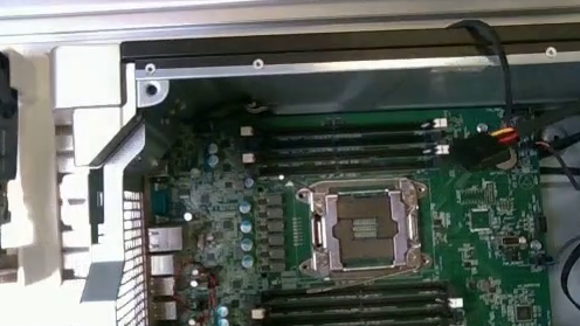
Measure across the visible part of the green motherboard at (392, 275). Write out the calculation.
Physical size ≈ 25.9 cm
Edge pixels: (217, 281), (544, 270)
Apparent size = √((544 − 217)² + (281 − 270)²) = 327 px
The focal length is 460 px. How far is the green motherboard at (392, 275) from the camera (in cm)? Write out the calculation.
Distance = focal length × physical size / apparent size = 460 × 25.9 / 327 = 36.4 cm
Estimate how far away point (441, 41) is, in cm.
21.5
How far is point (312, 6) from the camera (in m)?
0.390
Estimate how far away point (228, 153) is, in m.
0.365
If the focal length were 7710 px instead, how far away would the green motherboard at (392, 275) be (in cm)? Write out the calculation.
Distance = focal length × physical size / apparent size = 7710 × 25.9 / 327 = 610.7 cm
